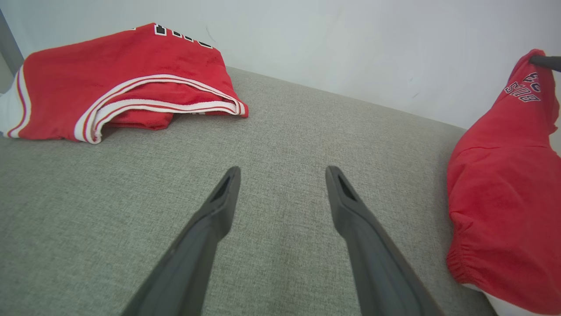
**Question:** From the viewpoint of this shot, is the surface at (69, 299) under 4.6 cm away?
**Answer:** nope

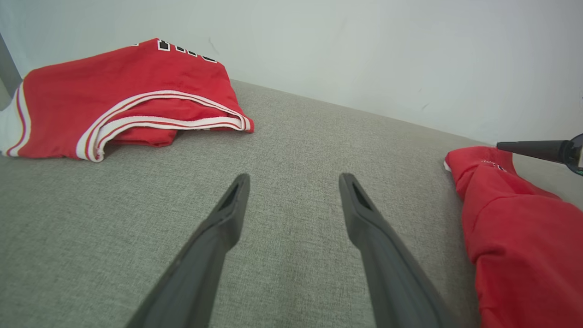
**Question:** From the viewpoint of this shot, is the trimmed garment at (121, 96) under 10 cm away?
**Answer:** nope

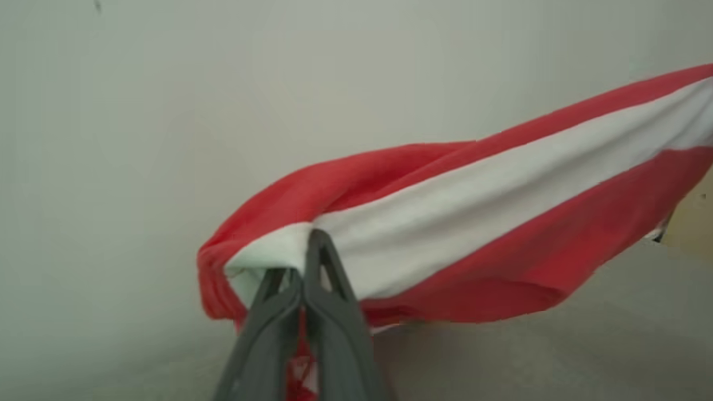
**Question:** From the viewpoint of this shot, is the surface at (5, 340) under 10 cm away?
**Answer:** nope

